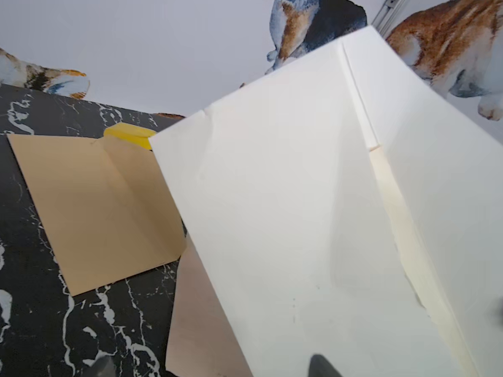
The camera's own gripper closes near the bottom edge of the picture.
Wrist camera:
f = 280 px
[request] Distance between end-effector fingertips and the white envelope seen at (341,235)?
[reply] Around 8.9 cm, I'd say.
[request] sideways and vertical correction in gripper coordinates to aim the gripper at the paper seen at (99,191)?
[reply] It's 13.1 cm left and 4.1 cm down.
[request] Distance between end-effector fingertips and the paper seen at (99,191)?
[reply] Around 27.5 cm, I'd say.
